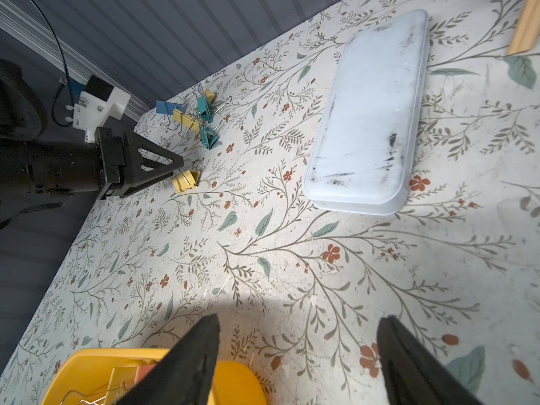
Q1. on the wrist cam picture how far up or down is the translucent grey-white lid from where the fingers aim
A) up by 59 mm
B) down by 59 mm
A1. A

Q2. Before grasping the translucent grey-white lid, does the gripper need to go left?
A) No
B) Yes
A2. A

Q3. The gripper tips — how far from the yellow clip?
A) 339 mm
B) 156 mm
A3. A

